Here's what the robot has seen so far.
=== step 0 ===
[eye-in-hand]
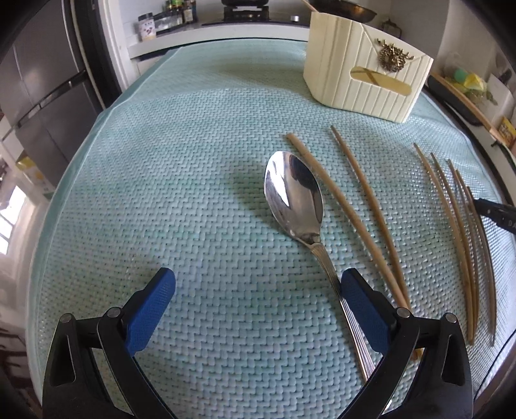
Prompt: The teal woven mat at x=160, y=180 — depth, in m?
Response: I'd say 0.156 metres.

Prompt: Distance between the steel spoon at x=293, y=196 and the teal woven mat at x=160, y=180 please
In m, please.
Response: My estimate is 0.111 metres.

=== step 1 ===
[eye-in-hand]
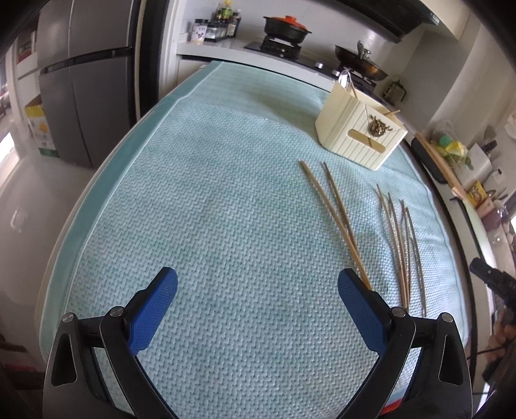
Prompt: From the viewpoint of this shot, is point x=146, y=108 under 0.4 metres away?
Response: No

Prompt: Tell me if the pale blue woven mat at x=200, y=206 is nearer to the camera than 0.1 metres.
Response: No

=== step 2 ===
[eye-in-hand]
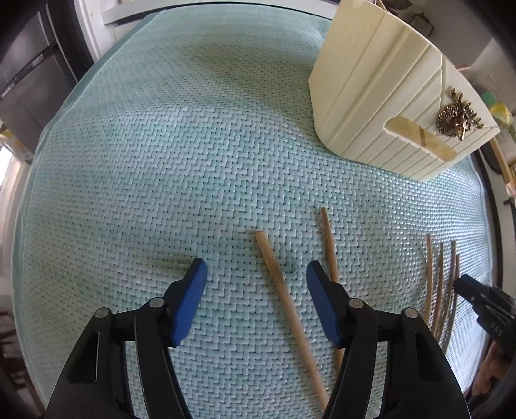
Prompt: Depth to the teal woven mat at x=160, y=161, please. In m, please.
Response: The depth is 0.135 metres.

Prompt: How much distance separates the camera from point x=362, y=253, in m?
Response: Estimated at 0.134 metres.

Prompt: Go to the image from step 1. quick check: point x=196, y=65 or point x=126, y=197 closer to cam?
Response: Should be point x=126, y=197.

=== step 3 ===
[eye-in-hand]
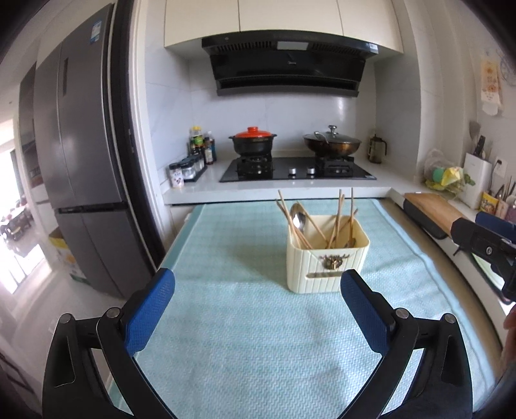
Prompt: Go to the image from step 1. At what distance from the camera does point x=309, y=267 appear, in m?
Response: 0.213 metres from the camera.

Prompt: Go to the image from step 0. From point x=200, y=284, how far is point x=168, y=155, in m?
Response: Just about 0.125 metres.

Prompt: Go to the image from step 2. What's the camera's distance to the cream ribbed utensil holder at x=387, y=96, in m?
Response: I'd estimate 0.082 metres.

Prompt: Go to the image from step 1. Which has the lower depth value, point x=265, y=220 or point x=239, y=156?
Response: Pretty sure it's point x=265, y=220.

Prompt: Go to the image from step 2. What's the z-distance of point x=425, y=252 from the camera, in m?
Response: Depth: 0.142 metres.

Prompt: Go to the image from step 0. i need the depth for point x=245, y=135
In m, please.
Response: Somewhere near 0.185 metres.

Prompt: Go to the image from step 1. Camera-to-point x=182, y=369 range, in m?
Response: About 0.121 metres.

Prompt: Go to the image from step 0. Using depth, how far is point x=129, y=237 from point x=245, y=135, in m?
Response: roughly 0.140 metres

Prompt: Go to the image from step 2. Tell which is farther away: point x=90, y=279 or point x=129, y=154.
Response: I'd go with point x=129, y=154.

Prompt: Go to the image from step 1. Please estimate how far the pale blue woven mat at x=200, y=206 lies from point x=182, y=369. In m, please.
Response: 0.171 metres or so.

